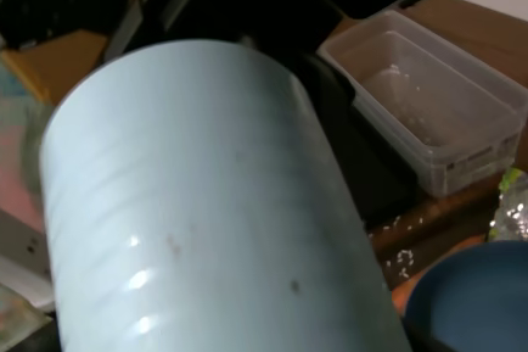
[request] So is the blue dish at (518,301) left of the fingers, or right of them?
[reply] Right.
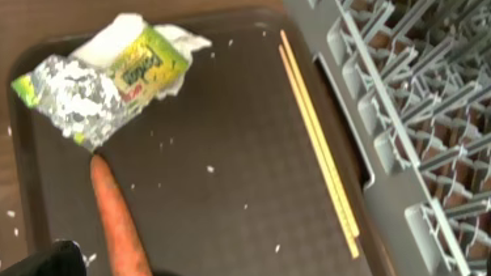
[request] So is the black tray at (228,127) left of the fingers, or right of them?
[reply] Left.
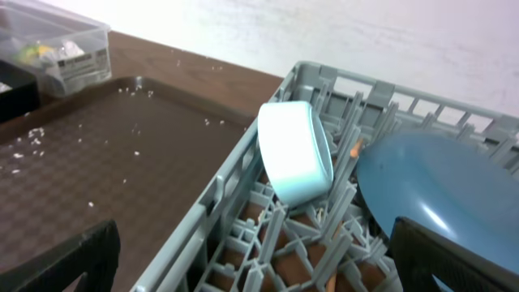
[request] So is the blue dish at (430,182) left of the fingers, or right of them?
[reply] Right.
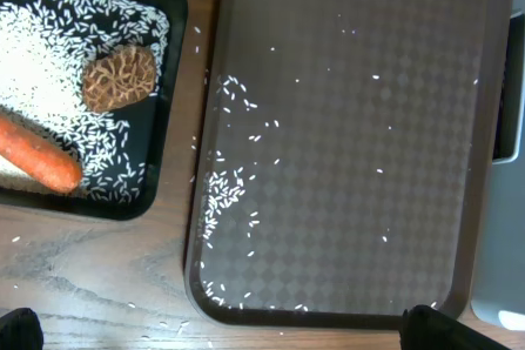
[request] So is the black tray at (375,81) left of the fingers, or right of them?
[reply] Right.
